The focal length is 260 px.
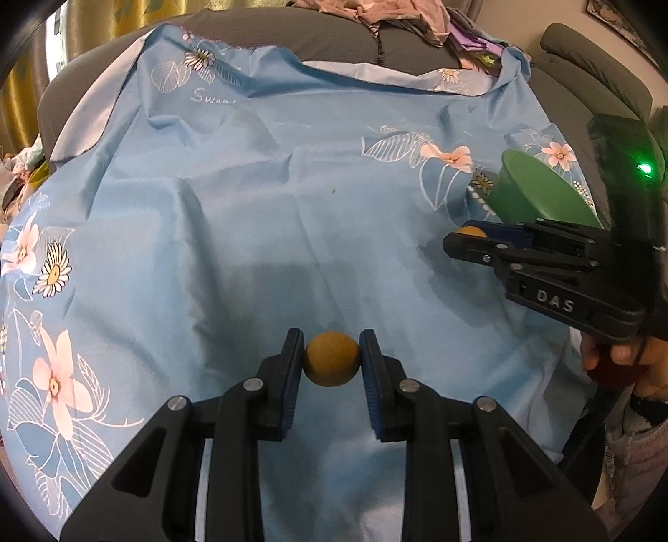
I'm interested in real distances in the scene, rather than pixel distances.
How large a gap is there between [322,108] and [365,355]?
397 mm

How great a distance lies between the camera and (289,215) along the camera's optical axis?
216 mm

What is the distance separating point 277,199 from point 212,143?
10.1 centimetres

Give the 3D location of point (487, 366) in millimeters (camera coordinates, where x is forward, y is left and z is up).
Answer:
(160, -115, -72)

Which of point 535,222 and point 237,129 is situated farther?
point 237,129

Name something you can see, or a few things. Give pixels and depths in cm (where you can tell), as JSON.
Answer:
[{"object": "blue floral cloth", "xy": [259, 200], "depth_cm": 21.7}, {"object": "grey sofa", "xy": [334, 37]}, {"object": "small round brownish-yellow fruit", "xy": [331, 359], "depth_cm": 10.1}]

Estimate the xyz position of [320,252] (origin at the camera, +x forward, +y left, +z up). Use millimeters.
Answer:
(200, 12, 15)

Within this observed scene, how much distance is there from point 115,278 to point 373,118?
404 millimetres

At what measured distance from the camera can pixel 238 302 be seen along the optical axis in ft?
0.54

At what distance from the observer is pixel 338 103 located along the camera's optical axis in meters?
0.38

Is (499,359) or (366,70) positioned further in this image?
(366,70)

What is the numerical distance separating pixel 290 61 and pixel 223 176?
33.3cm

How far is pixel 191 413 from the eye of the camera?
0.06 m

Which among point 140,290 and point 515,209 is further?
point 515,209

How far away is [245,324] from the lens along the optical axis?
0.16 meters

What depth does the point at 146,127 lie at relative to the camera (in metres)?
0.25

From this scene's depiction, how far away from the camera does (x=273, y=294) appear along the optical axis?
0.568 ft

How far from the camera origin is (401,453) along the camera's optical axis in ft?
0.40
